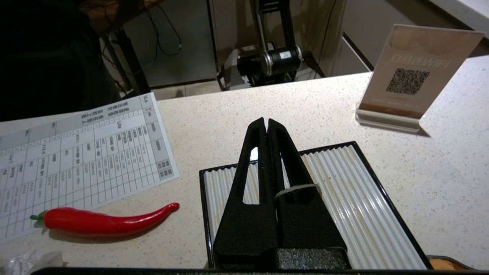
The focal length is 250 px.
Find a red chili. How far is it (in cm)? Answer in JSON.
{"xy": [103, 221], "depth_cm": 29.8}
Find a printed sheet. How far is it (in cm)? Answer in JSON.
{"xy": [76, 160], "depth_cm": 38.0}
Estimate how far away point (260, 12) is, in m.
1.167
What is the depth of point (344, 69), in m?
1.383
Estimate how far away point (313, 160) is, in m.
0.195
